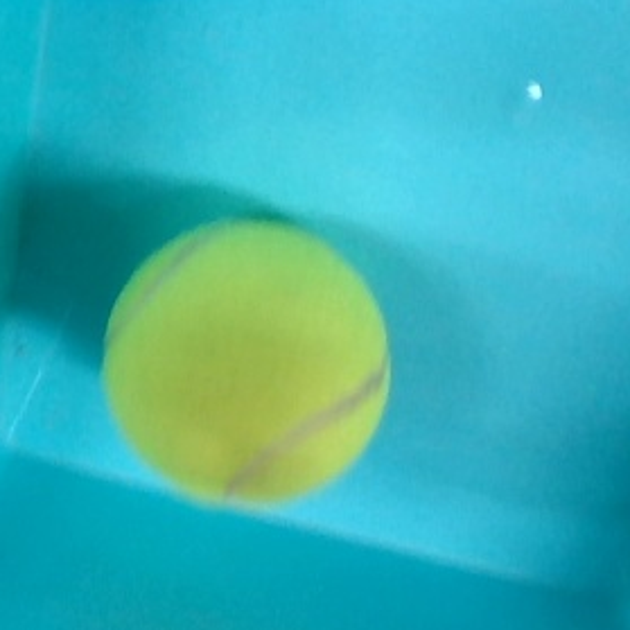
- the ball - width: 2.5 inches.
